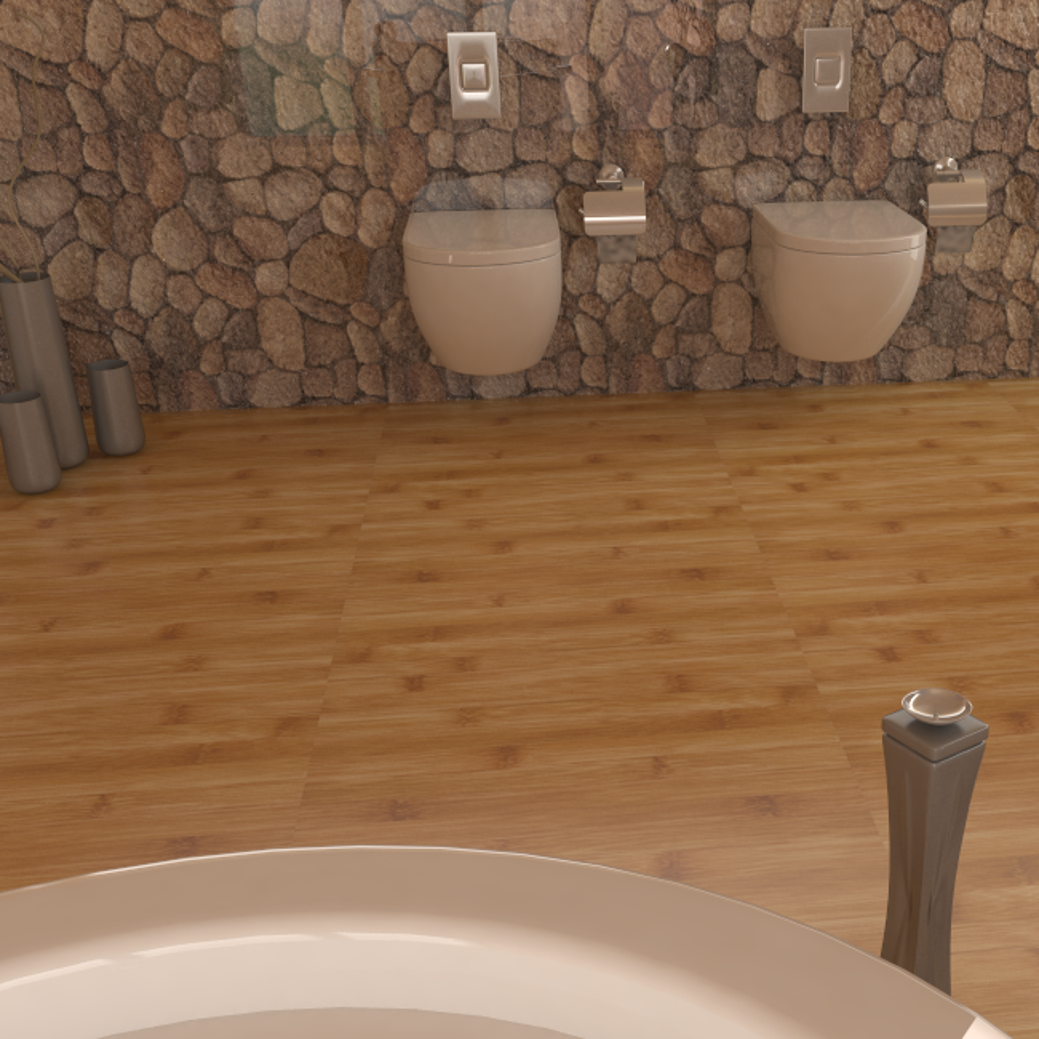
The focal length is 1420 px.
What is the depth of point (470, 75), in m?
3.476
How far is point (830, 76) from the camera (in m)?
3.571
